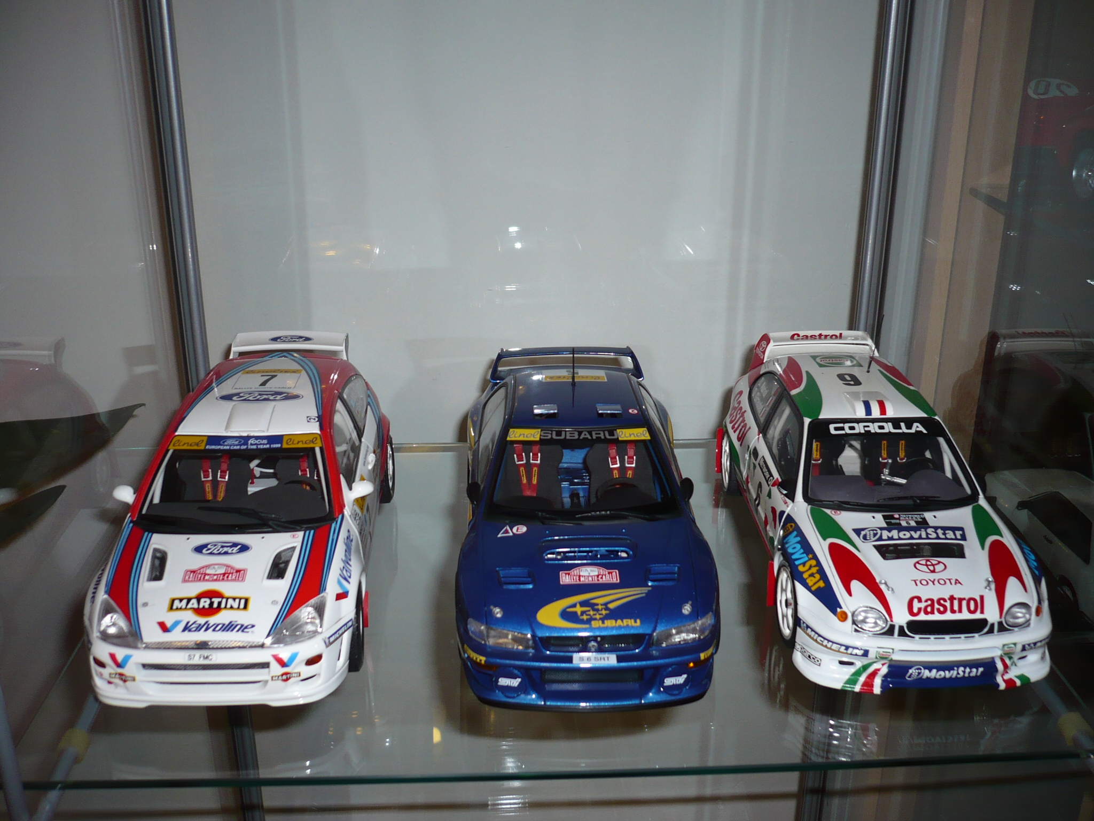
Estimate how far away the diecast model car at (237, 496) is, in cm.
48.4
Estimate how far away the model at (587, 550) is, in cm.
49.1
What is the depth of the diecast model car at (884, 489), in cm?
49.9
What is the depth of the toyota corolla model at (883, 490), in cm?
49.9
